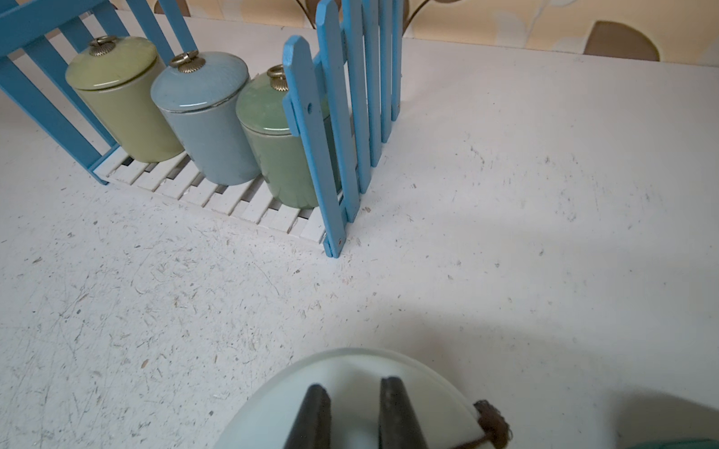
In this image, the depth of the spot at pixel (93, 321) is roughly 249 millimeters.
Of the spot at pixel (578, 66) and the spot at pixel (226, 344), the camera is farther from the spot at pixel (578, 66).
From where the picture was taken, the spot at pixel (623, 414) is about 201 millimeters away.
